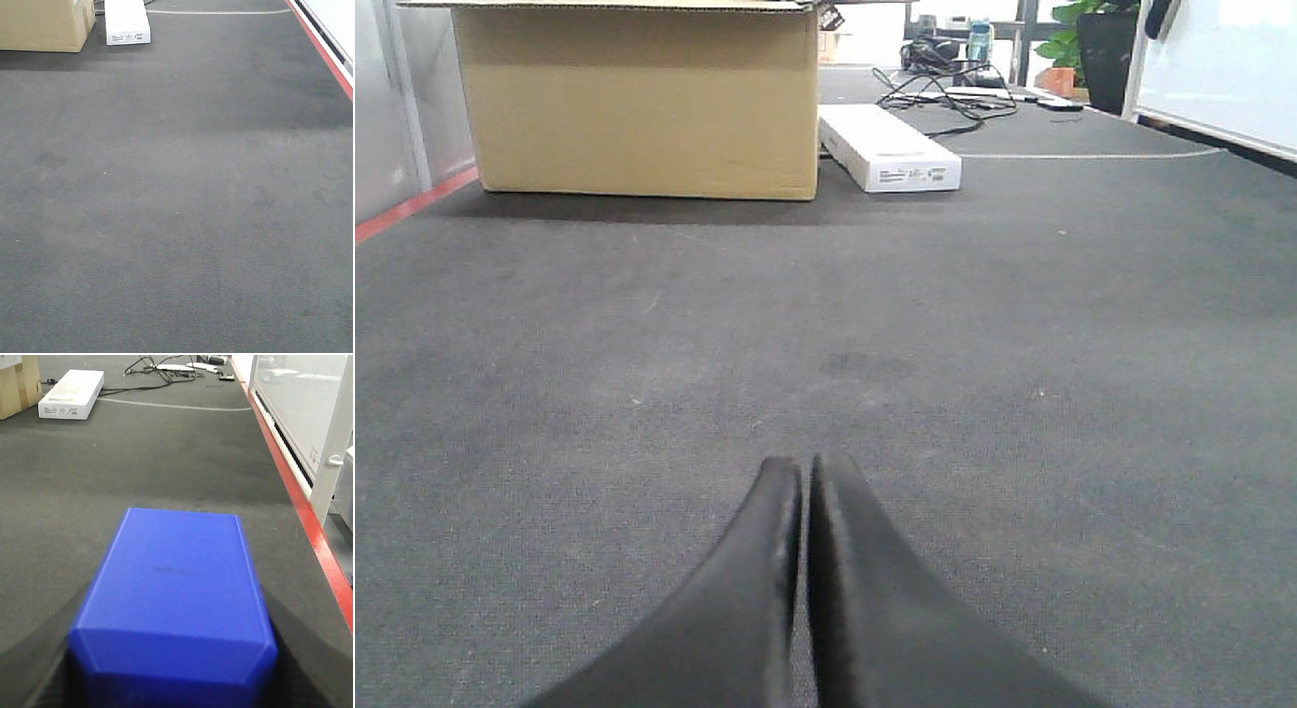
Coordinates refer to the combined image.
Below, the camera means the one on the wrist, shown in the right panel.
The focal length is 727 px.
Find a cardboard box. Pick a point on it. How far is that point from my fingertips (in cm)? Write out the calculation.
Where the fingertips would meet: at (811, 504), depth ≈ 12.0 cm
Cardboard box: at (642, 102), depth ≈ 93.9 cm
Forward = object depth - fingertip depth = 93.9 - 12.0 = 81.9 cm
Right of the fingertips ≈ -21.5 cm
Down from the fingertips ≈ -31.2 cm
Distance = √(forward² + right² + down²) = √(81.9² + (-21.5)² + (-31.2)²) = 90.2 cm
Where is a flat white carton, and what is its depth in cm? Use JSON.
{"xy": [888, 146], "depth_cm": 112.5}
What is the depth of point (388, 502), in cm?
39.1
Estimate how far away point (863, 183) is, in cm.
106.2
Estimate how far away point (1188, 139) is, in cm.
154.0
